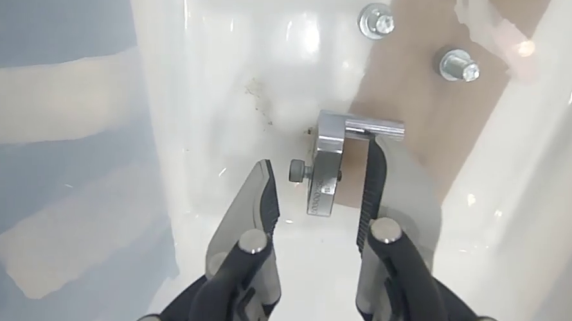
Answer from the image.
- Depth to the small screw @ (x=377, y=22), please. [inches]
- 4.6 inches
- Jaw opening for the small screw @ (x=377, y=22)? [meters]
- 0.013 meters
